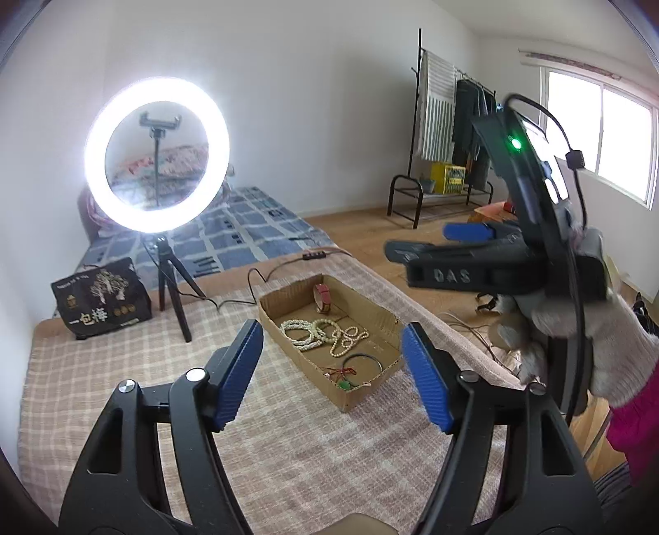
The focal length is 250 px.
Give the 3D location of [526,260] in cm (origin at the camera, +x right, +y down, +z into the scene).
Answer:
(9.5, 0.0, 9.5)

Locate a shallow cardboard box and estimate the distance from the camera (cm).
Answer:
[297,350], 35.5 cm

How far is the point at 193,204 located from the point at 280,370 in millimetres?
315

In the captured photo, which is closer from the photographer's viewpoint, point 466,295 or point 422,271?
point 422,271

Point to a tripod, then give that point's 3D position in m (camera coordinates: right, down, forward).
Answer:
(157, 152), at (-0.276, -0.171, 0.309)

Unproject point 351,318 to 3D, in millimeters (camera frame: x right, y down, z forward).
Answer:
(43, 119, 506)

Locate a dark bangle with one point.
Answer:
[363, 364]

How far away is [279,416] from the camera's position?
0.311 m

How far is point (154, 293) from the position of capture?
52.8 cm

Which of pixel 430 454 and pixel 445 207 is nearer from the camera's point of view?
pixel 430 454

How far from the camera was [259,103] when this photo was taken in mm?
1377

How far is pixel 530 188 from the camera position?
92mm

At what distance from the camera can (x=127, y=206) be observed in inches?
12.48

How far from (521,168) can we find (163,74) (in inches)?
68.07

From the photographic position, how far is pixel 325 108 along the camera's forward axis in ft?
5.316

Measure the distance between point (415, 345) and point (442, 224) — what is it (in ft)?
7.118

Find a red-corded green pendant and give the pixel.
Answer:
(344,385)

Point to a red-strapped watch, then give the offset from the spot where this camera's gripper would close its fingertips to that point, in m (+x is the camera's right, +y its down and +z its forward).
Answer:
(322,297), offset (-0.014, 0.039, 0.357)

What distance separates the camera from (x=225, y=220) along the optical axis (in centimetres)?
102.1

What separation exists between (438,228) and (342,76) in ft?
4.681

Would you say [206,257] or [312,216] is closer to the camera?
[206,257]

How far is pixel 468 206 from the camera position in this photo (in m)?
2.683

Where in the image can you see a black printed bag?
(101, 305)
